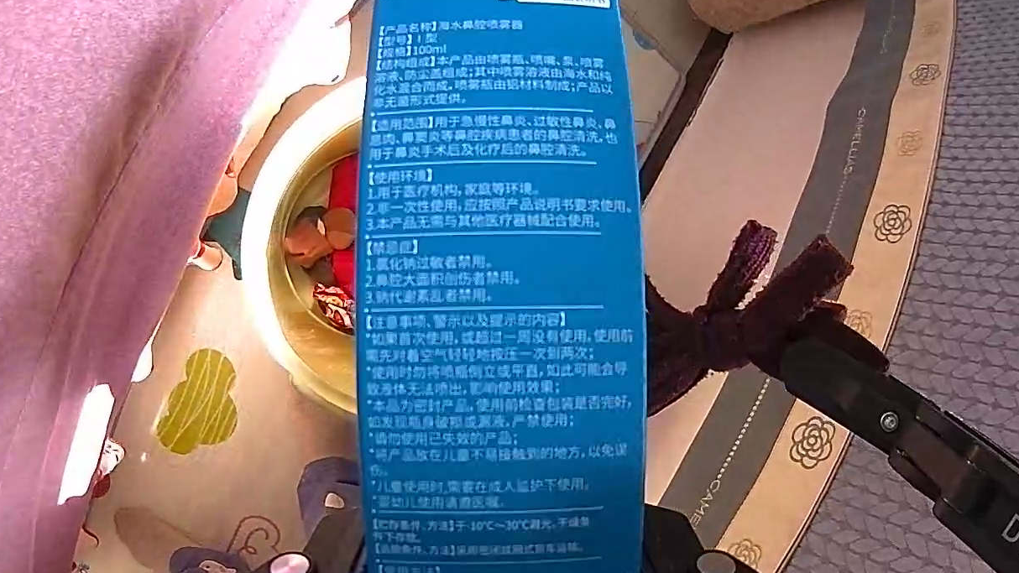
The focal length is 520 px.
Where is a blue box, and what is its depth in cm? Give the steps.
Location: (501, 302)
Edge pixels: (357, 383), (648, 377)
Size in the image = √((648 − 357)² + (383 − 377)²) = 291 px
Real size ≈ 4.4 cm
Distance = focal length × real size / size in the image = 520 × 4.4 / 291 = 7.9 cm
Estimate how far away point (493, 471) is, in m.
0.08
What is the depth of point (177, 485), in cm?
57.7
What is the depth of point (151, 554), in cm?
57.1
